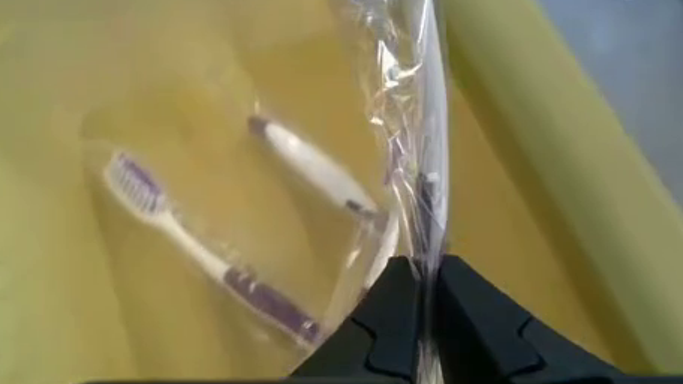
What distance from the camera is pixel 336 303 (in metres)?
0.187

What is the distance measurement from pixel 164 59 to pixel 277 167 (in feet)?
0.224

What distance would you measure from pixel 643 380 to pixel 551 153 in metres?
0.171

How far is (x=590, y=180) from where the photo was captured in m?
0.176

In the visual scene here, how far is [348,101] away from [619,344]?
0.150 m

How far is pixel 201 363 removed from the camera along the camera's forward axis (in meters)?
0.182

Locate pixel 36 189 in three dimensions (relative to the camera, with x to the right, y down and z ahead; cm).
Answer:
(-11.2, -0.1, 18.9)

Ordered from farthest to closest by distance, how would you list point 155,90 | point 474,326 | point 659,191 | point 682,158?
point 682,158
point 155,90
point 659,191
point 474,326

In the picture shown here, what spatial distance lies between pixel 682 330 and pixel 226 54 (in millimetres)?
210

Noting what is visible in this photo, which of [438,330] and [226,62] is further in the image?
[226,62]

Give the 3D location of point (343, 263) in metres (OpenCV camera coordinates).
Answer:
(0.001, 0.028, 0.195)

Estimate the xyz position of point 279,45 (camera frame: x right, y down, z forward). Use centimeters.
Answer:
(-2.9, -6.9, 23.1)

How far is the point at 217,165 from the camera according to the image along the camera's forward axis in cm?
21.1

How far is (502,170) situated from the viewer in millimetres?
209

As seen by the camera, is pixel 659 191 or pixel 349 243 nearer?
pixel 659 191

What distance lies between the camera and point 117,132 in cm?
21.7

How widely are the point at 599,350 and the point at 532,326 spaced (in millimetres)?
136

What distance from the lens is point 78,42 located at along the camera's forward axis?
0.194m

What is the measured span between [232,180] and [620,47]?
1406 millimetres

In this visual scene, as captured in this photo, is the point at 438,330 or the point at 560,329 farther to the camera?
the point at 560,329

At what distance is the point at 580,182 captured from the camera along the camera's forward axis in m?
0.181

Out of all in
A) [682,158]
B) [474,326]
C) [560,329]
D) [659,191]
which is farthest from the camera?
[682,158]

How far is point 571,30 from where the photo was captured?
51.31 inches
